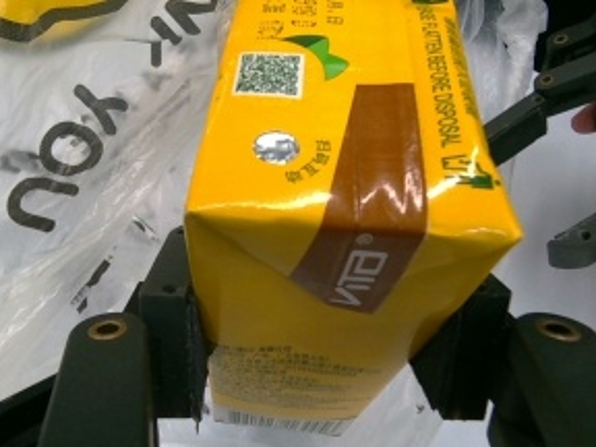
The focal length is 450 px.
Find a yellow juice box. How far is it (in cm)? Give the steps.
Location: (344, 187)
Endpoints: (187, 217), (514, 217)
Span in pixels = 514 - 187 = 327 px
Real span ≈ 4.4 cm
Depth = focal length * real span / span in pixels = 450 * 4.4 / 327 = 6.1 cm
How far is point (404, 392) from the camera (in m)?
0.21
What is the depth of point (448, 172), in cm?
6.3
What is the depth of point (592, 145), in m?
0.32
